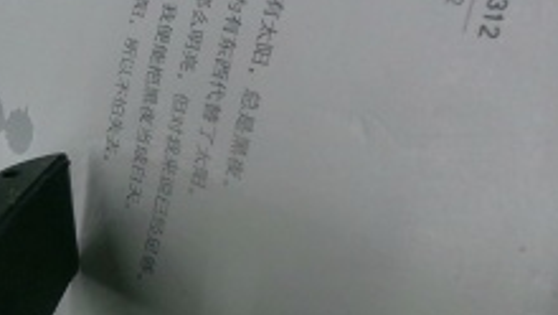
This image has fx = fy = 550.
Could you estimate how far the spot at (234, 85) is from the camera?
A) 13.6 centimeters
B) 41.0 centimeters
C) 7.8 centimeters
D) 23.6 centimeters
C
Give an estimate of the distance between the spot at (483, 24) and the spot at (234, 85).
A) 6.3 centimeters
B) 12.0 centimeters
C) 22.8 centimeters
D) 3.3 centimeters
D
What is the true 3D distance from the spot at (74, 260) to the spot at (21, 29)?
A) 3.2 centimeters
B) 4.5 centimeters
B
